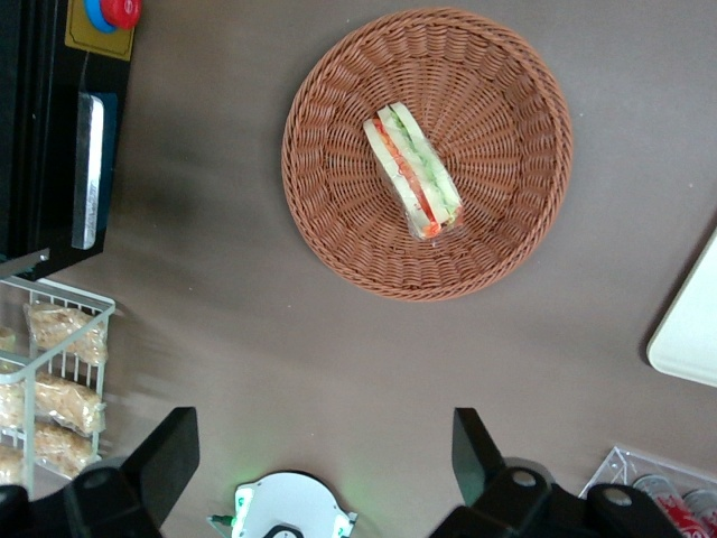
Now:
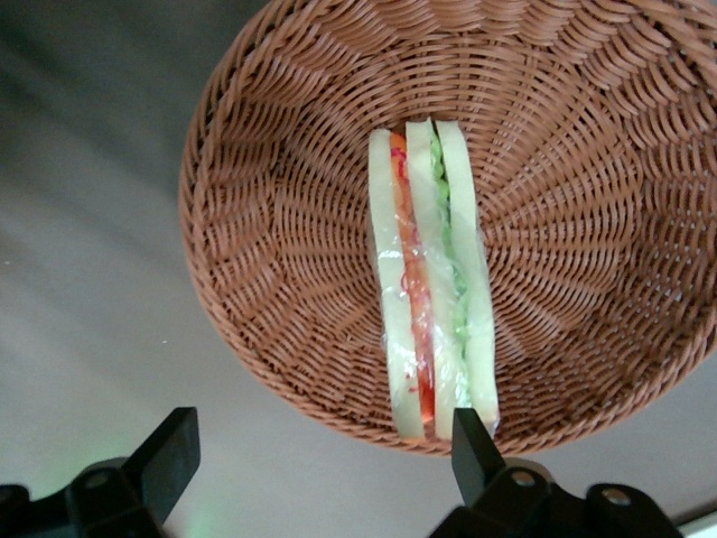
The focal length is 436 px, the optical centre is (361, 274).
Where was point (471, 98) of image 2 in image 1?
[403, 90]
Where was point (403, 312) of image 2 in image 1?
[403, 182]
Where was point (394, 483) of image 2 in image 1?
[467, 358]
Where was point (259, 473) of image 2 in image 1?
[376, 391]
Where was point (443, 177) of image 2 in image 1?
[402, 127]
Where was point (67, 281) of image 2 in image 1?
[227, 286]
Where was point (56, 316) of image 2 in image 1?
[224, 314]
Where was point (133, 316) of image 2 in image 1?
[268, 294]
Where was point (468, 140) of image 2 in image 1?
[410, 110]
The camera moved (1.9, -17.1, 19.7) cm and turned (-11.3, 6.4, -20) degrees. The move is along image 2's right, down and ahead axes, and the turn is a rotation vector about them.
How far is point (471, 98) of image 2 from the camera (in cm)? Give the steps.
Same point in image 1: (403, 90)
Lens distortion: small
With the camera's turn undone = (403, 90) rotated by (11.3, -6.4, 20) degrees = (439, 4)
Parallax in y = 4 - 98 = -94 px
Pixels from centre = 4 - 274 = -270 px
Depth = (focal length * move down - pixels from centre * move ahead) / parallax = (436 * (-17.1) - (-270) * 19.7) / (-94) = (-7455.6 - (-5319)) / (-94) = -2136.6 / (-94) = 22.7 cm
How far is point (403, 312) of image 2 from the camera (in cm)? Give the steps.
Same point in image 1: (403, 182)
Lens distortion: small
With the camera's turn undone = (403, 182) rotated by (11.3, -6.4, 20) degrees = (402, 103)
Parallax in y = 103 - 312 = -209 px
Pixels from centre = 103 - 274 = -171 px
Depth = (focal length * move down - pixels from centre * move ahead) / parallax = (436 * (-17.1) - (-171) * 19.7) / (-209) = (-7455.6 - (-3368.7)) / (-209) = -4086.9 / (-209) = 19.6 cm
